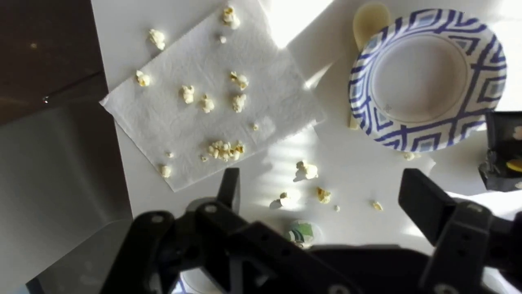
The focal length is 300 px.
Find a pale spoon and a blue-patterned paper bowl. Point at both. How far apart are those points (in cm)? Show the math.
Pale spoon: at (370, 24), depth ≈ 32.1 cm
Blue-patterned paper bowl: at (489, 73), depth ≈ 30.3 cm
Offset across the image ≈ 12.8 cm
Depth offset = 32.1 - 30.3 = 1.8 cm
Total distance = √(offset across the image² + depth offset²) = √(12.8² + 1.8²) = 12.9 cm
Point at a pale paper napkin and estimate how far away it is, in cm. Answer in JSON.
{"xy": [277, 97], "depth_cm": 38.9}
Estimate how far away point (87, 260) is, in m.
2.19
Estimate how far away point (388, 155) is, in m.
0.39
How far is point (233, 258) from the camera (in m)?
0.10
